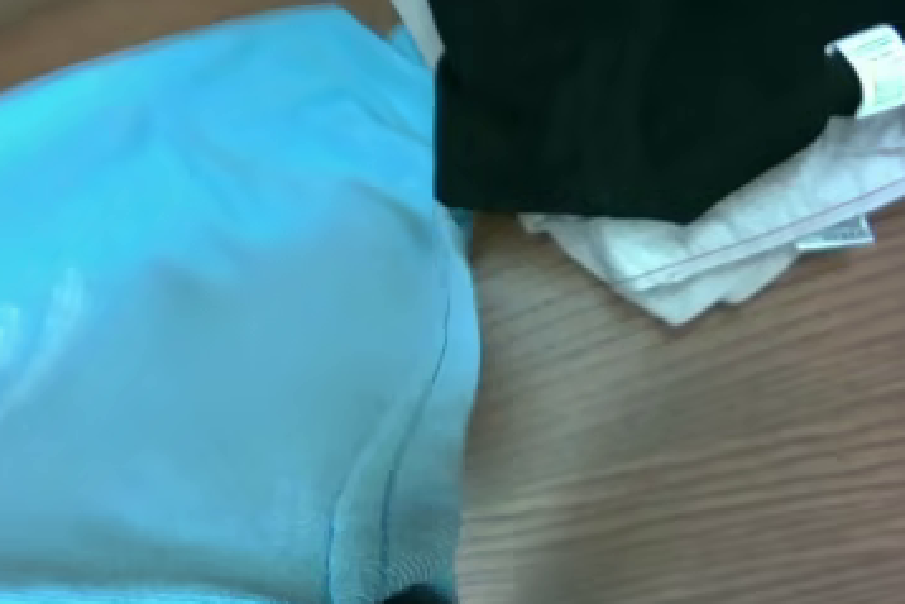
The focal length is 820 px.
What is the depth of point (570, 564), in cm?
42.9
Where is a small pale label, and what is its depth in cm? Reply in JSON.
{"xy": [875, 51], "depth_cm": 31.3}
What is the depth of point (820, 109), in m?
0.318
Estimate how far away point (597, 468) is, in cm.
43.2
